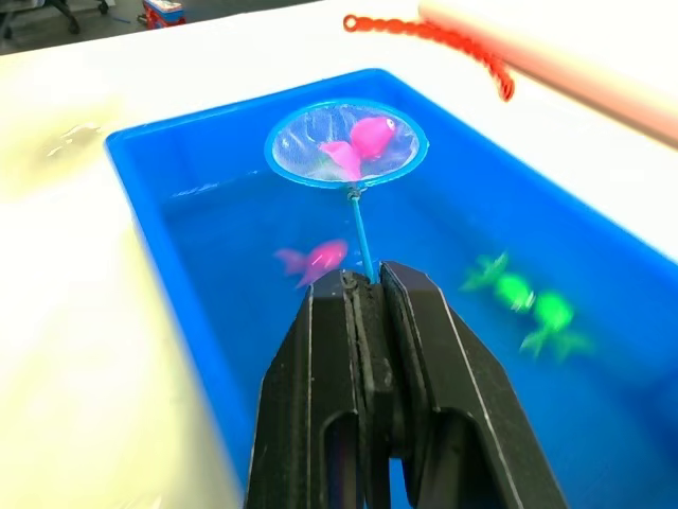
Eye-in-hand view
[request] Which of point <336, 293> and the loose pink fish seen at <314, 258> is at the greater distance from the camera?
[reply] The loose pink fish seen at <314, 258> is the farther one.
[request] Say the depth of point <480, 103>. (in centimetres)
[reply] 41.0 centimetres or so.
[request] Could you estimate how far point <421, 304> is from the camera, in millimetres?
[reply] Its depth is about 71 millimetres.
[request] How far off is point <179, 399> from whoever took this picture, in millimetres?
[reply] 199 millimetres, roughly.
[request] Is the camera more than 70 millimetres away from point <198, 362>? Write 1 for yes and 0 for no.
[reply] 1
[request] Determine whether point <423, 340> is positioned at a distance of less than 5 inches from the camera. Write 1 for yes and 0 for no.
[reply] 1
